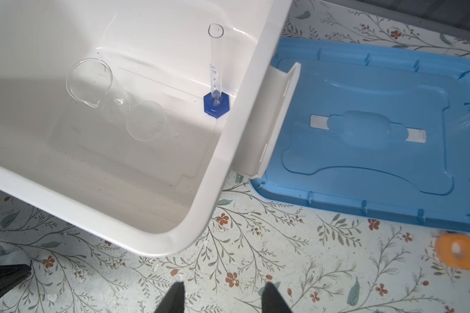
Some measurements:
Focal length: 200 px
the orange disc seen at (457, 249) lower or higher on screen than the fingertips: higher
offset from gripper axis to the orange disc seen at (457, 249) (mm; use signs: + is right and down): (301, 107)
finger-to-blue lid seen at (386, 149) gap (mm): 323
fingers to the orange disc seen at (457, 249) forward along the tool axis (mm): 129
